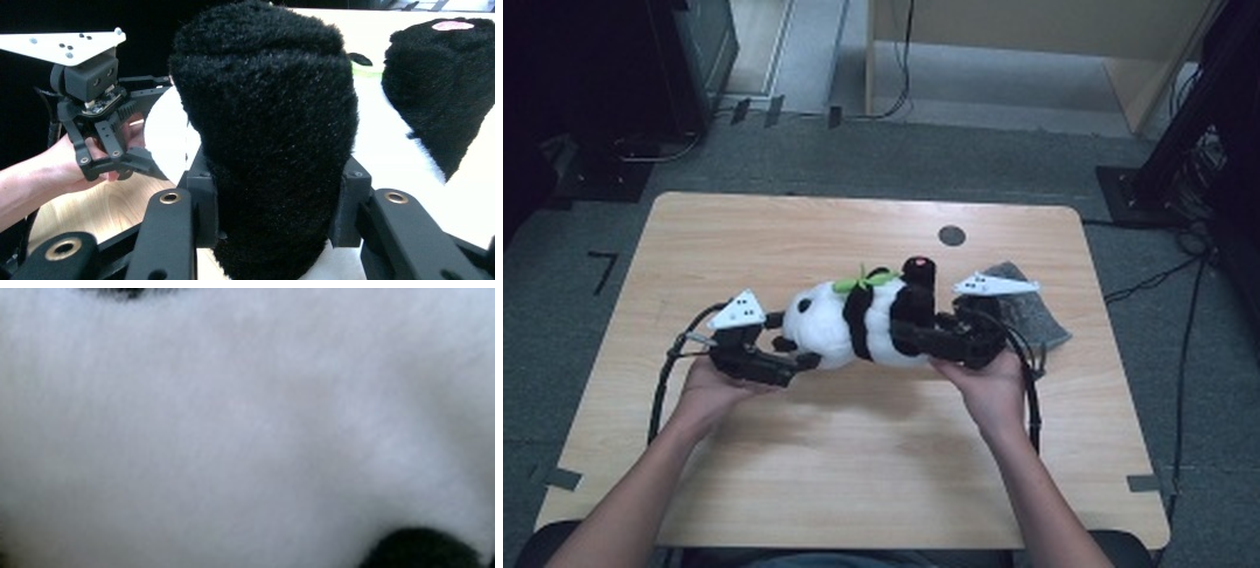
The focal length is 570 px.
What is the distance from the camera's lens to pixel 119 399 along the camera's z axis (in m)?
0.080

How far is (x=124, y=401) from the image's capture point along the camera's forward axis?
0.080 m

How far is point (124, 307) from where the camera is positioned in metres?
0.083

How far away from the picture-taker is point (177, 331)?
0.081m

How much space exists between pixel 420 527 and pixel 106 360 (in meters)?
0.050

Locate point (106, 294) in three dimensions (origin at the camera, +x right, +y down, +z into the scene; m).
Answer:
(-0.021, -0.020, 0.085)

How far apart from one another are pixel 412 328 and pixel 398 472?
1.9cm

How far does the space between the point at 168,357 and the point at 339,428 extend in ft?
0.083

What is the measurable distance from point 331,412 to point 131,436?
0.091 ft

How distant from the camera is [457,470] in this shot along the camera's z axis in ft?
0.265

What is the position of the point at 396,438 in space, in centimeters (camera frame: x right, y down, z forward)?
(1.9, 0.2, 7.9)

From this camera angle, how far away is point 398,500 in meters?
0.079

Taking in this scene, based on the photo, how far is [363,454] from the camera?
0.078 m

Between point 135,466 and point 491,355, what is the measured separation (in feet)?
0.160

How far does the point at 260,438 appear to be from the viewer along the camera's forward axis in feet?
0.259

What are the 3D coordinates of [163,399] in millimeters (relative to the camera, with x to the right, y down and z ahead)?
(-12, -4, 80)

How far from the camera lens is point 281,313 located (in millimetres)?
79
